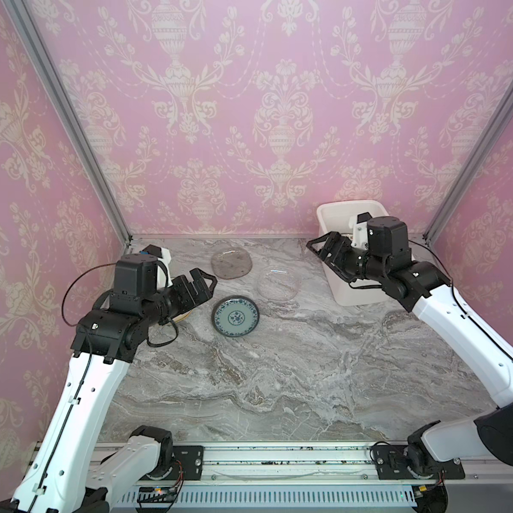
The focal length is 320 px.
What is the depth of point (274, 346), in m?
0.95
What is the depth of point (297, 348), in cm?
94.7
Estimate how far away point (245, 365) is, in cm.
91.4
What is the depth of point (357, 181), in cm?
108.0
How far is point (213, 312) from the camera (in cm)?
100.8
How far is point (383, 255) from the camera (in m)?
0.56
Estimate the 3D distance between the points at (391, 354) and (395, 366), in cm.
3.6
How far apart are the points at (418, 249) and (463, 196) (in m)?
0.23
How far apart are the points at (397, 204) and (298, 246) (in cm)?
39.1
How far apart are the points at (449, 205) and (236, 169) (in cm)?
76.0
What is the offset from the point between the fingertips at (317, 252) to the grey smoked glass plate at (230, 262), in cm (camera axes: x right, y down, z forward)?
-24.9, 2.1, 39.4
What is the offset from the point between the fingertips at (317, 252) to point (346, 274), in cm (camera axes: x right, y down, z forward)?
5.1, 5.3, -7.3
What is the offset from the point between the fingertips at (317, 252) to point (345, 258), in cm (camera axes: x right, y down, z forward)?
4.1, 1.9, -9.8
